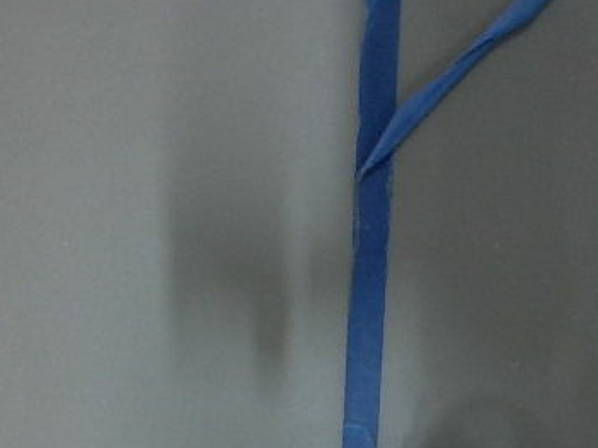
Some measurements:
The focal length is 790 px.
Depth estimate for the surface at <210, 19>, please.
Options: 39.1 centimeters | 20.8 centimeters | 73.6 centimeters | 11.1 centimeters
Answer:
20.8 centimeters
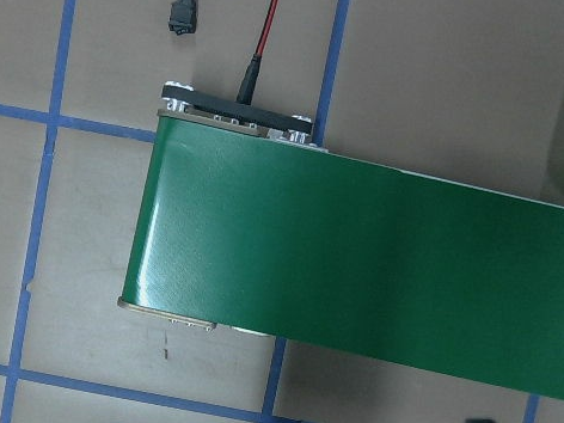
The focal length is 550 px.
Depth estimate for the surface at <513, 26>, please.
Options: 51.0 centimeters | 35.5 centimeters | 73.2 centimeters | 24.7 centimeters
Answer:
51.0 centimeters
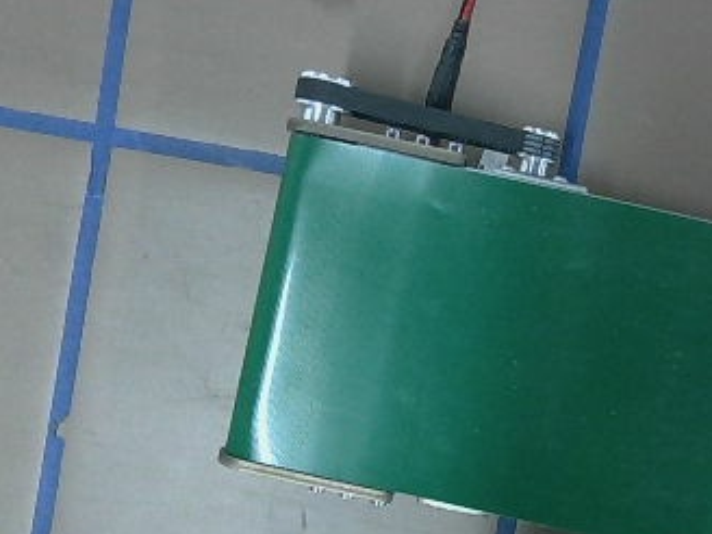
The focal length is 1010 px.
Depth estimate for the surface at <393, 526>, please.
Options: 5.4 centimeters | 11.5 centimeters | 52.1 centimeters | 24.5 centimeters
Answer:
52.1 centimeters
